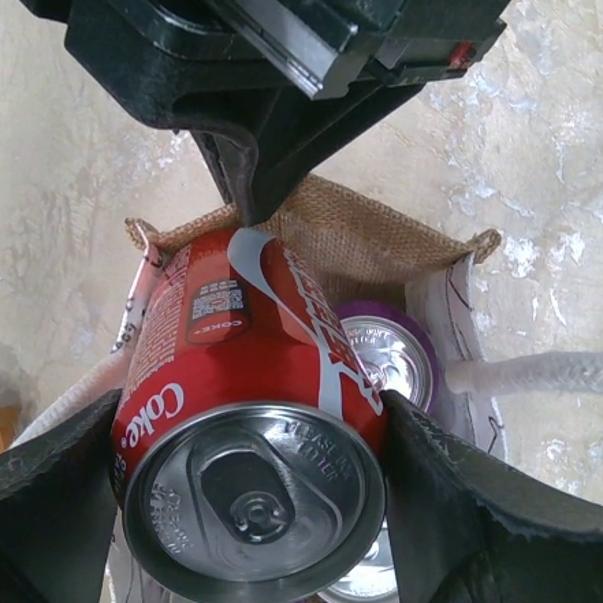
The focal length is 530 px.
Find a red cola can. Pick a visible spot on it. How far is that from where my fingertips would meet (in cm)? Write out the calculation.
Where the fingertips would meet: pixel (256, 402), depth ≈ 14.8 cm
Red cola can: pixel (249, 424), depth ≈ 10.2 cm
Forward = object depth - fingertip depth = 10.2 - 14.8 = -4.6 cm
Right of the fingertips ≈ 0.1 cm
Down from the fingertips ≈ -0.3 cm
Distance = √(forward² + right² + down²) = √((-4.6)² + 0.1² + (-0.3)²) = 4.6 cm
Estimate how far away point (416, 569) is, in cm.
9.9
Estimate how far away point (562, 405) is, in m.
0.318
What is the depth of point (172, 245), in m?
0.183
